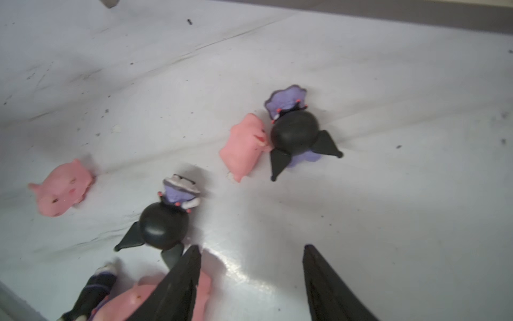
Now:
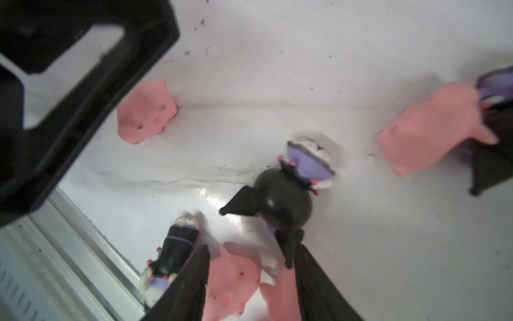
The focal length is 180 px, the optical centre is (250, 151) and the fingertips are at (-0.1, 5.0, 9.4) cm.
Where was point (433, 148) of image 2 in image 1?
[237, 158]
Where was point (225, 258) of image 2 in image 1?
[131, 290]
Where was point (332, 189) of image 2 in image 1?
[208, 205]
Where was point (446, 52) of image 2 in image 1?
[257, 93]
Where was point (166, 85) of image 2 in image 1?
[79, 162]
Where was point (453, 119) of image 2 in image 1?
[241, 137]
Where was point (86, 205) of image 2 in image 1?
[20, 287]
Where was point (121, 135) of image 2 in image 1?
[40, 211]
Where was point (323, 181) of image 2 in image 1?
[188, 201]
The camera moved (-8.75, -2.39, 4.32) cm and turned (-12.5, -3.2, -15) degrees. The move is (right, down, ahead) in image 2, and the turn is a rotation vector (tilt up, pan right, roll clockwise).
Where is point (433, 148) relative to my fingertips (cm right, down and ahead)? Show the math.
Match in image 1: (237, 158)
Lens distortion: small
Corrected for the turn = (237, 158) rotated by (12.5, 3.2, 15) degrees = (251, 116)
Disparity in x = 251 - 433 = -182 px
Pixels from centre = 251 - 250 = 1 px
Depth = (focal length * move right - pixels from centre * move ahead) / disparity = (180 * (-8.75) - 1 * 4.32) / (-182) = (-1575 - 4.32) / (-182) = -1579.32 / (-182) = 8.7 cm
Right of the camera = (x - centre x) * depth / focal length = (433 - 250) * 8.7 / 180 = 8.8 cm
Down from the camera = (y - centre y) * depth / focal length = (148 - 151) * 8.7 / 180 = -0.1 cm
From the fingertips = (right, down, depth) - fingertips = (8.8, -0.1, 8.7) - (-0.1, 5.0, 9.4) = (8.9, -5.1, -0.7) cm
Between the fingers? no
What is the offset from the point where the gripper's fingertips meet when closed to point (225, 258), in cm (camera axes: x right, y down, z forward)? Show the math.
Match in image 1: (131, 290)
Lens distortion: small
Corrected for the turn = (131, 290) rotated by (12.5, 3.2, 15) degrees = (134, 205)
Disparity in x = 134 - 225 = -91 px
Pixels from centre = 134 - 250 = -116 px
Depth = (focal length * move right - pixels from centre * move ahead) / disparity = (180 * (-8.75) - (-116) * 4.32) / (-91) = (-1575 - (-501.12)) / (-91) = -1073.88 / (-91) = 11.8 cm
Right of the camera ≈ -1.6 cm
Down from the camera ≈ 6.6 cm
From the fingertips = (right, down, depth) - fingertips = (-1.6, 6.6, 11.8) - (-0.1, 5.0, 9.4) = (-1.5, 1.6, 2.4) cm
Between the fingers? no
